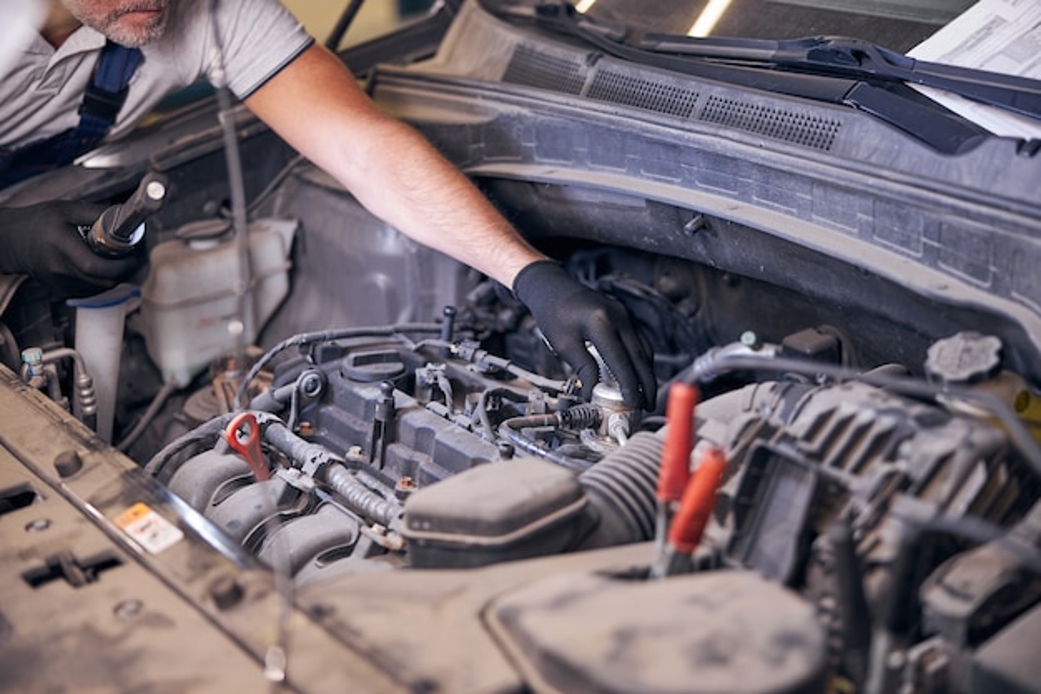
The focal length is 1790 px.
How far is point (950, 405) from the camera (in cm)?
152.9
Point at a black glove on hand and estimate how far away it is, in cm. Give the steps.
Location: (584, 325)
Edge pixels: (524, 267), (654, 398)
Size in the image = √((654 − 524)² + (398 − 267)²) = 185 px
Physical size ≈ 20.2 cm
Depth = focal length × physical size / size in the image = 1790 × 20.2 / 185 = 195.4 cm
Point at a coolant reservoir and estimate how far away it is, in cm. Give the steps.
Location: (210, 293)
Edge pixels: (150, 355), (281, 220)
Size in the image = √((281 − 150)² + (355 − 220)²) = 188 px
Physical size ≈ 23.9 cm
Depth = focal length × physical size / size in the image = 1790 × 23.9 / 188 = 227.6 cm
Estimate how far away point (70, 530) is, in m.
1.595
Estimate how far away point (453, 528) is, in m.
1.502
